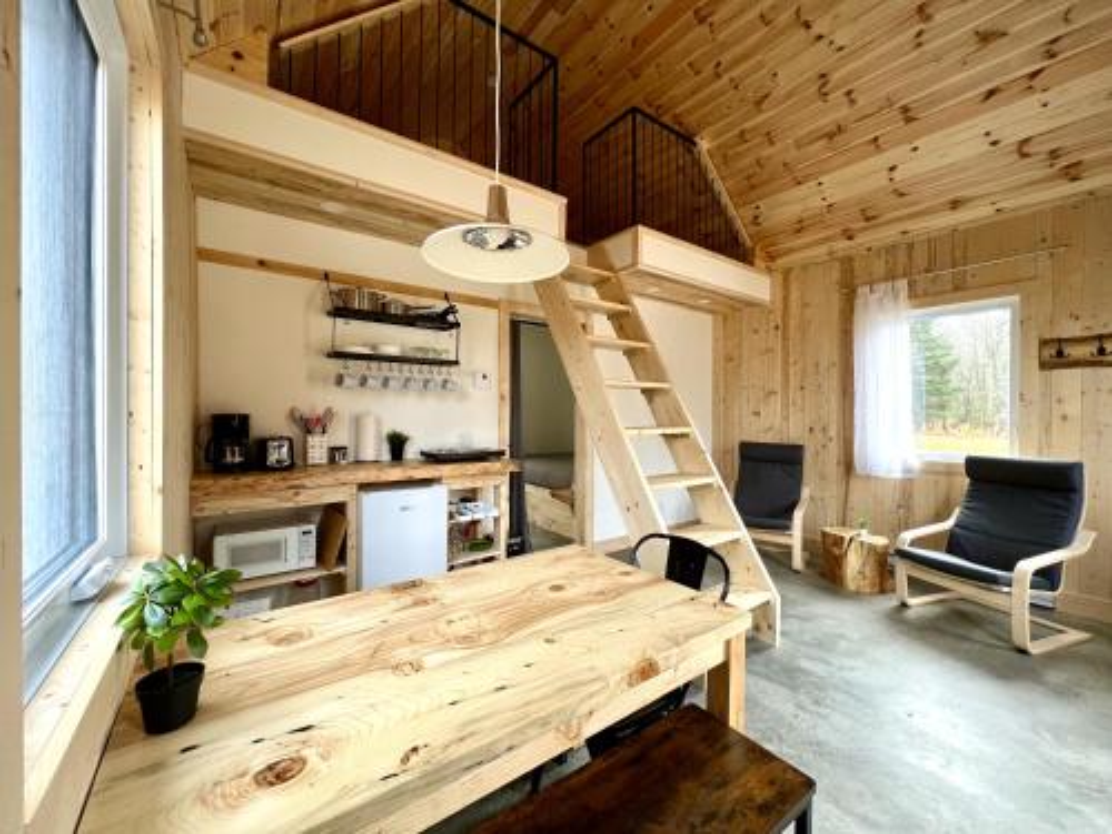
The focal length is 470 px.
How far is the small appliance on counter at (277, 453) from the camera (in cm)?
259.4
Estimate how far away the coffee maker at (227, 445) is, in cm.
247.7
